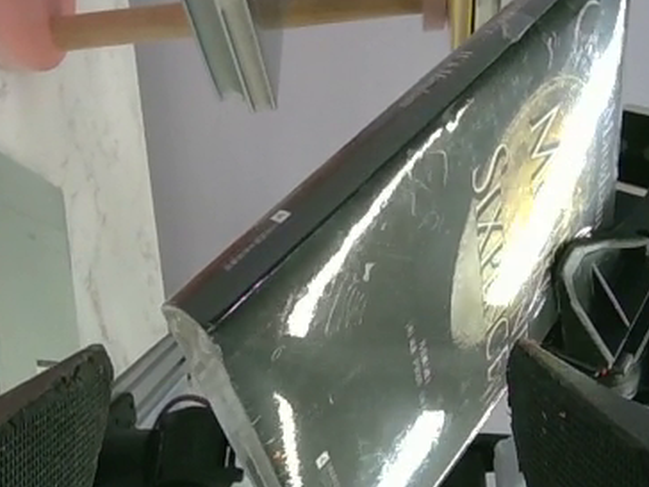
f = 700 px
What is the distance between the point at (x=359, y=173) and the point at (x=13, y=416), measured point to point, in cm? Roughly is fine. Roughly 10 cm in a straight line.
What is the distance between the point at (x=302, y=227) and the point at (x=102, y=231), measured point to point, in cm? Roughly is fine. Roughly 63 cm in a straight line.
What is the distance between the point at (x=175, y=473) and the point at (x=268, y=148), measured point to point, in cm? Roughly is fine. Roughly 44 cm in a straight line.
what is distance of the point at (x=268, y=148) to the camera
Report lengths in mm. 902 mm.
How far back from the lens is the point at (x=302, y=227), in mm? The depth is 157 mm.
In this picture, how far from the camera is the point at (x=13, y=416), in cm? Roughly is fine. Its depth is about 10 cm.
